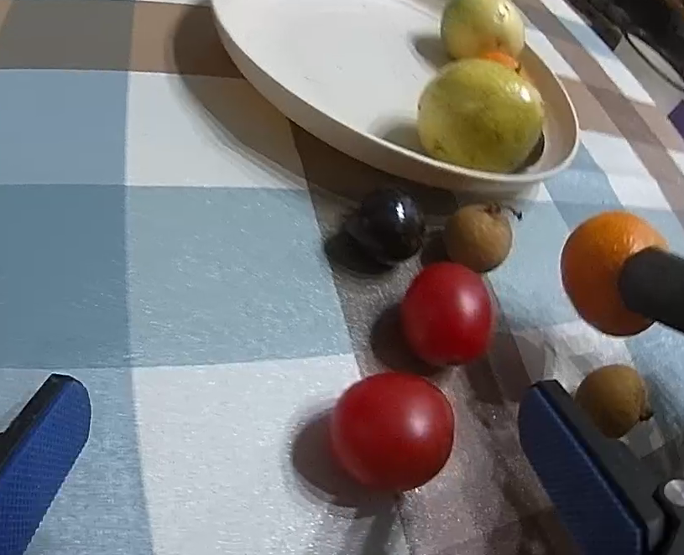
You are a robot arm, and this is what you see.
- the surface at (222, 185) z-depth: 218 millimeters
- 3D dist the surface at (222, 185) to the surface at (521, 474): 176 millimeters
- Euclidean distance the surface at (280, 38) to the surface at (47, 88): 143 millimeters
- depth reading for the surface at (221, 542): 142 millimeters
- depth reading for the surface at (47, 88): 211 millimeters
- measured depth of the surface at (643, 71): 1345 millimeters
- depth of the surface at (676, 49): 1551 millimeters
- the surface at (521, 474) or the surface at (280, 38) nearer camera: The surface at (521, 474)
